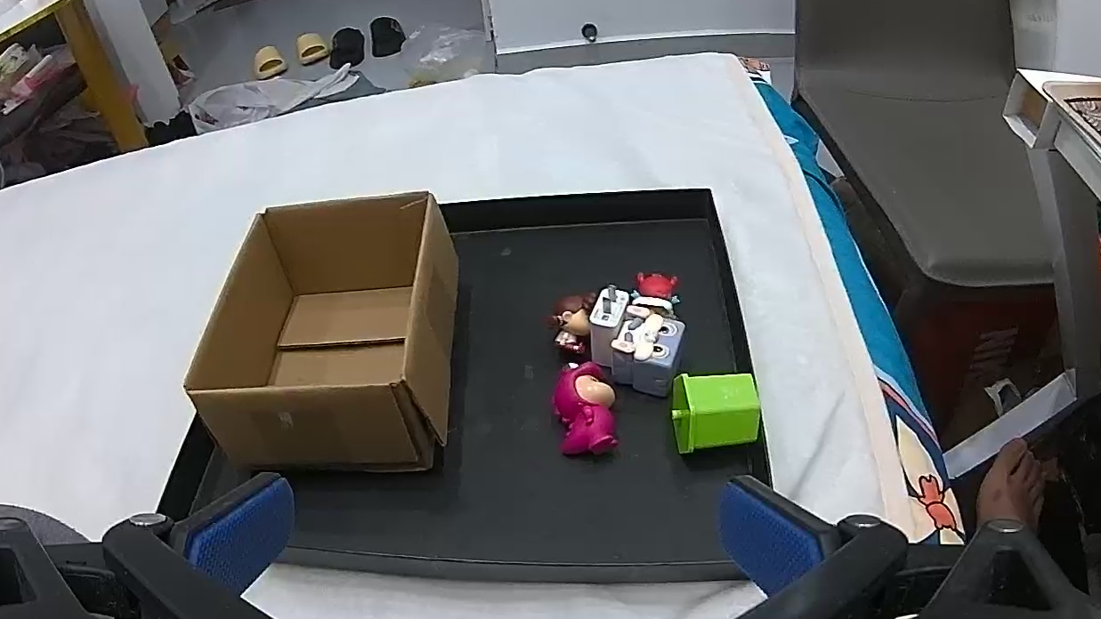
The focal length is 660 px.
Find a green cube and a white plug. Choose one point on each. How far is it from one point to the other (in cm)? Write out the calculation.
Green cube: at (717, 412), depth ≈ 38.7 cm
White plug: at (607, 335), depth ≈ 45.4 cm
Difference in the image plane ≈ 7.5 cm
Depth difference = 45.4 - 38.7 = 6.7 cm
Total distance = √(difference in the image plane² + depth difference²) = √(7.5² + 6.7²) = 10.1 cm
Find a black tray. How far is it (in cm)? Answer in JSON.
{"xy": [717, 241], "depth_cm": 53.4}
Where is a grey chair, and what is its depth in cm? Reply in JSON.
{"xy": [913, 28], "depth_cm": 72.8}
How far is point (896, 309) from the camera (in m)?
0.575
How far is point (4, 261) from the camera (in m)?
0.742
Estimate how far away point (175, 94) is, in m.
1.888
